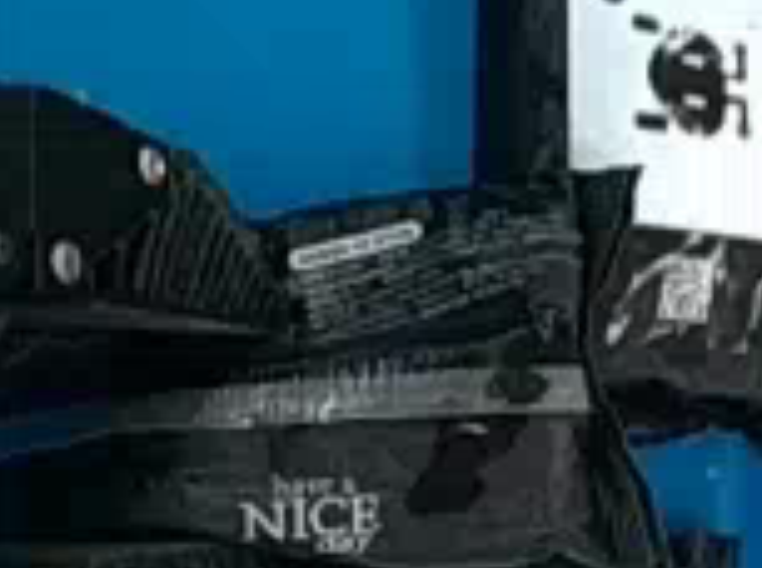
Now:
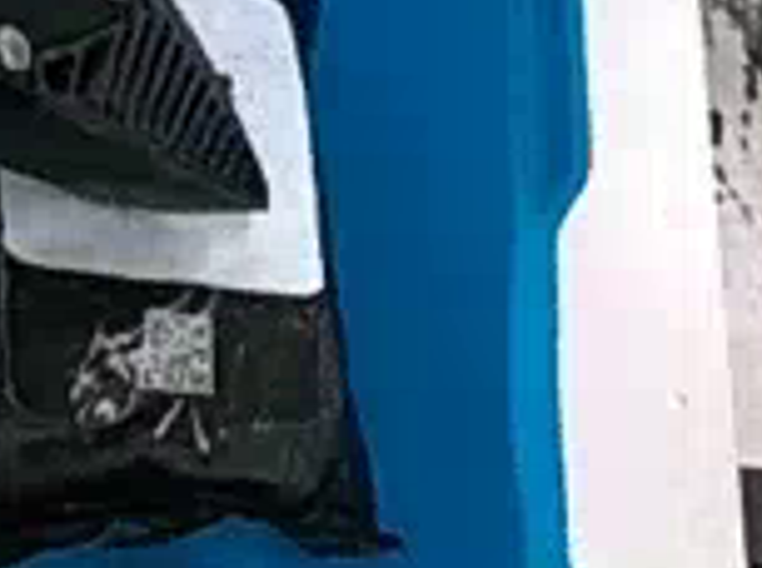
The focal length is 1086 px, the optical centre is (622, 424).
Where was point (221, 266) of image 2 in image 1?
[724, 212]
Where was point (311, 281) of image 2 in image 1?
out of view
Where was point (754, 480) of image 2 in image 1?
out of view
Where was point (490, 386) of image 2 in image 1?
out of view
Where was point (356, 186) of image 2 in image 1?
out of view
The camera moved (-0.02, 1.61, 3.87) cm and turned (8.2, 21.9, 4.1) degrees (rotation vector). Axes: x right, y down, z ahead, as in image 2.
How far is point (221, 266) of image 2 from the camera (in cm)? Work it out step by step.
In image 1: (724, 212)
Lens distortion: small
Without the rotation = (724, 212) rotated by (-8.2, -21.9, -4.1) degrees = (291, 375)
Parallax in y = 375 - 266 = 109 px
Pixels from centre = 375 - 424 = -49 px
Depth = (focal length * move down - pixels from centre * move ahead) / parallax = (1086 * 1.61 - (-49) * 3.87) / 109 = (1748.46 - (-189.63)) / 109 = 1938.09 / 109 = 17.8 cm
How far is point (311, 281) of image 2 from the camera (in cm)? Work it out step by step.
In image 1: out of view, so can't triangulate
Depth by eye: about 19.1 cm
